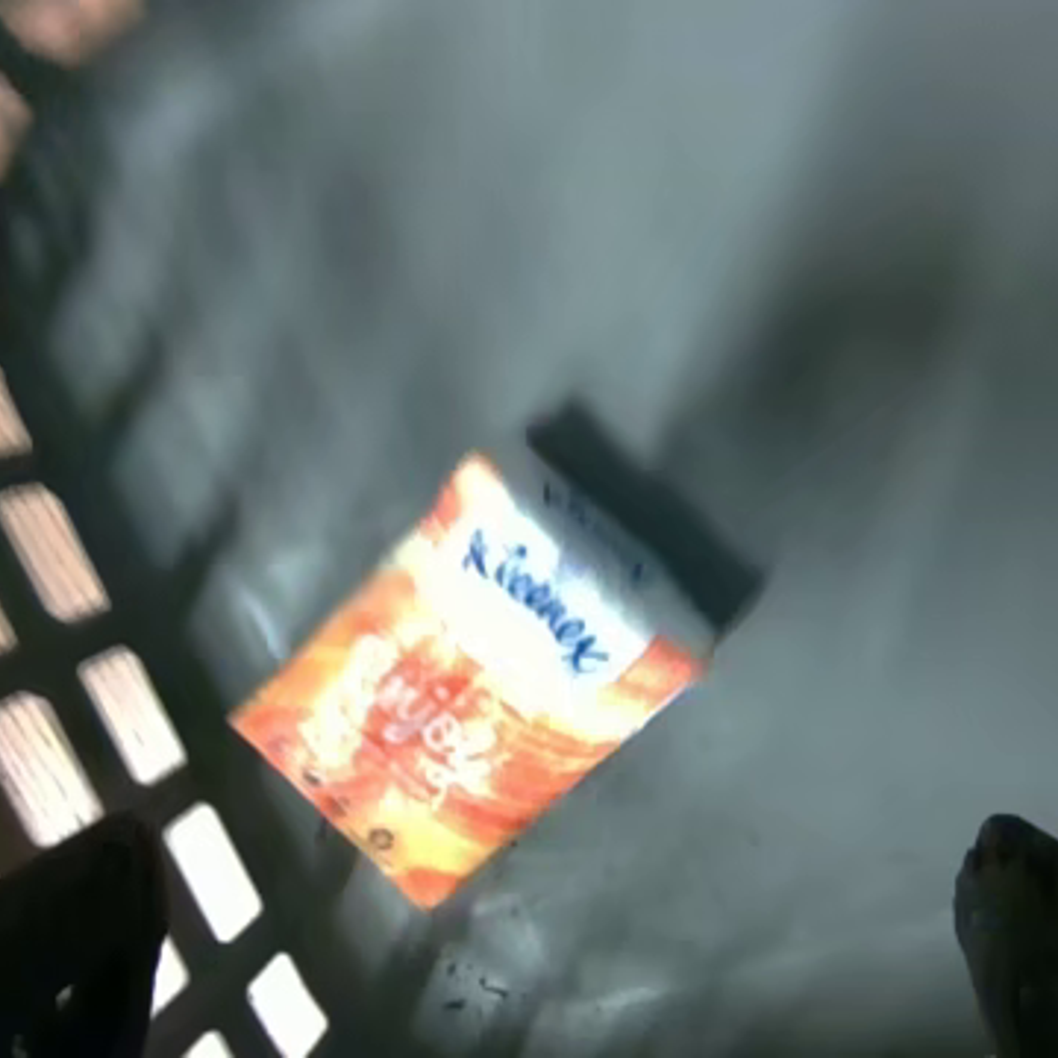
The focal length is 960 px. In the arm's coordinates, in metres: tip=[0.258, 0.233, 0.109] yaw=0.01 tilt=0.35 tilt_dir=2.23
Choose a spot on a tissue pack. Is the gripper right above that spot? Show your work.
Tissue pack: at (465, 706)
Where the gripper would land: (638, 664)
Error right in the image ~ -0.029 m
Error up in the image ~ -0.010 m
Image right, in the arm's axes = (cos(yaw), sin(yaw)) = (cos(0.01), sin(0.01)) = (1.000, 0.010)
Image up, in the arm's axes = (-sin(yaw), cos(yaw)) = (-0.010, 1.000)
Move = error right * image right + error up * image up = -0.029 * (1.000, 0.010) + (-0.010) * (-0.010, 1.000) = (-0.029, -0.010) m
Target = tip + move = (0.258, 0.233) + (-0.029, -0.010) = (0.229, 0.223) m
Distance to move = sqrt((-0.029)**2 + (-0.010)**2) = 0.031 m
Lined up (within 0.02 m)? 0.031 >= 0.02, so no
